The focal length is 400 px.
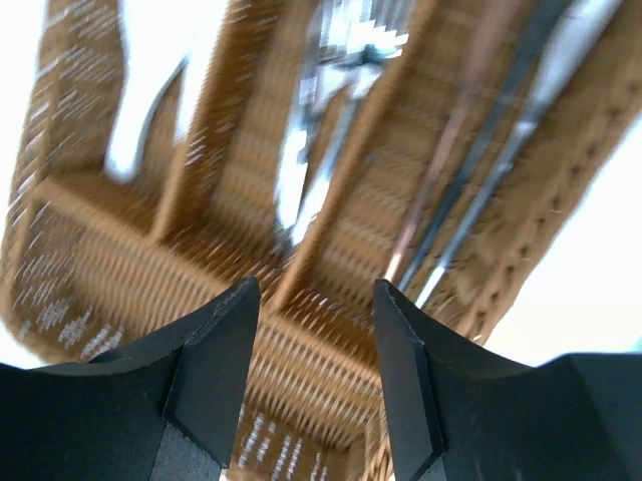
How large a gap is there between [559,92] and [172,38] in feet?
0.74

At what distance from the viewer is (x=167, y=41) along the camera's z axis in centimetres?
24.0

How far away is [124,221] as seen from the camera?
24.2 centimetres

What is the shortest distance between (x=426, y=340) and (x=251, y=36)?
0.20 m

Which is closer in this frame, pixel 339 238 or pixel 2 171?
pixel 339 238

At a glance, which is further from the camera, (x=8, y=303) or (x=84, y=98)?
(x=8, y=303)

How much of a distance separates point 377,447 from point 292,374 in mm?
83

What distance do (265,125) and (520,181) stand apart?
0.16 meters

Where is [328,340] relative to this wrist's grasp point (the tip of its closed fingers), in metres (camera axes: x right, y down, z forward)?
(0.005, 0.039, 0.073)

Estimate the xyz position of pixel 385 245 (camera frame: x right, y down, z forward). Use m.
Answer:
(0.036, 0.005, 0.256)

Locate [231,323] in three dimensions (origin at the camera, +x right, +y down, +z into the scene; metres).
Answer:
(-0.028, 0.024, 0.112)

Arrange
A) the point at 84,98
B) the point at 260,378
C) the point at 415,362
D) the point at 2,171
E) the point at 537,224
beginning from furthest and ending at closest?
the point at 2,171 > the point at 260,378 > the point at 84,98 > the point at 537,224 > the point at 415,362

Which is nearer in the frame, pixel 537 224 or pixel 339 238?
pixel 537 224

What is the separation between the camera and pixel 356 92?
0.24 m

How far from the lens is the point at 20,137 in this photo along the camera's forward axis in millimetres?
237

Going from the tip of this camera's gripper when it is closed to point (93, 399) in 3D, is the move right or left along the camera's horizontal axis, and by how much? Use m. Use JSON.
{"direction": "left", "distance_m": 0.024}

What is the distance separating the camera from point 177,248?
0.789 feet

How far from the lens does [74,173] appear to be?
0.877 feet

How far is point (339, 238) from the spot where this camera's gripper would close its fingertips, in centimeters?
11.5

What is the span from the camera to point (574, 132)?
180mm

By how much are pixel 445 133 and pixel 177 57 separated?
0.17 meters

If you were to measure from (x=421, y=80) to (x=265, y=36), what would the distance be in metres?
0.10

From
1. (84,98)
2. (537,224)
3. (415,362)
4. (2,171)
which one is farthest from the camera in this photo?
(2,171)

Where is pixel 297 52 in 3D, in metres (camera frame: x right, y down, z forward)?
(-0.020, -0.114, 0.241)

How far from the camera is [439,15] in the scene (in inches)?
8.62

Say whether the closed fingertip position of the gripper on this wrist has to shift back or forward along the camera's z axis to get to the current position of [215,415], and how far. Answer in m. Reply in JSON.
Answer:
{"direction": "back", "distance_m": 0.052}

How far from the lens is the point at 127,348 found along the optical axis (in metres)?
0.08
